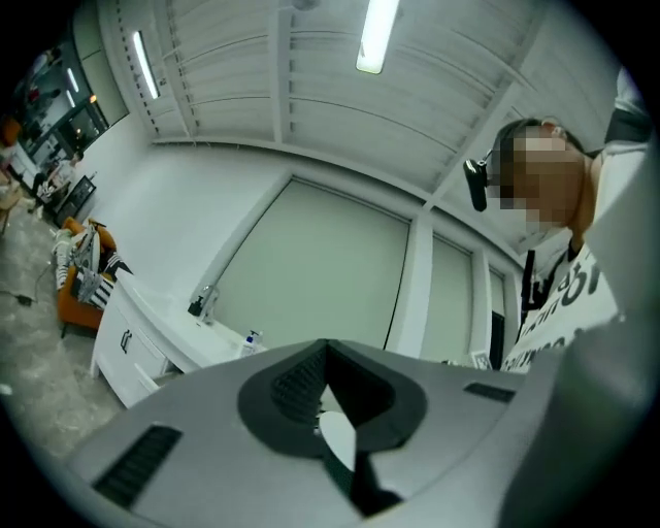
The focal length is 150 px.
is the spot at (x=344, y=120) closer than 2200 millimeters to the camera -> Yes
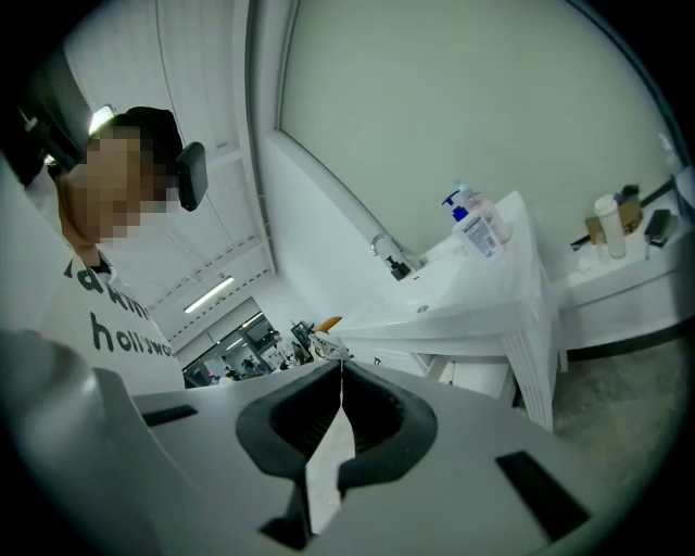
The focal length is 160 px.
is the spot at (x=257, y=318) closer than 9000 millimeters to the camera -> Yes
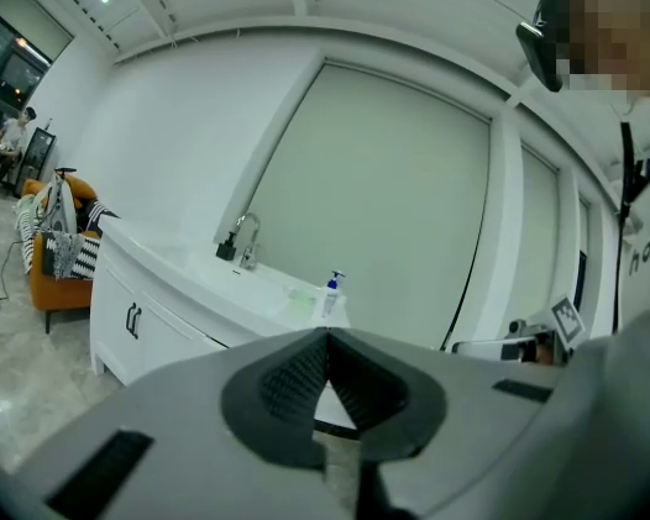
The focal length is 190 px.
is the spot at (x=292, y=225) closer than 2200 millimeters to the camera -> Yes
